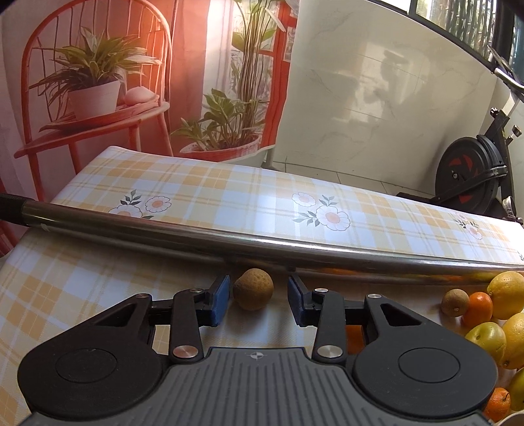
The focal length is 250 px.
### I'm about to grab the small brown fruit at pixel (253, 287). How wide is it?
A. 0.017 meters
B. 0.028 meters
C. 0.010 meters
B

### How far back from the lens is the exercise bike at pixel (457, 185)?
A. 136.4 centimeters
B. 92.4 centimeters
B

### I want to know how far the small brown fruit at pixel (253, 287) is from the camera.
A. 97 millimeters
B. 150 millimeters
B

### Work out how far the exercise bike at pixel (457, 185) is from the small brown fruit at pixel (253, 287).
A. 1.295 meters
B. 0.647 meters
A

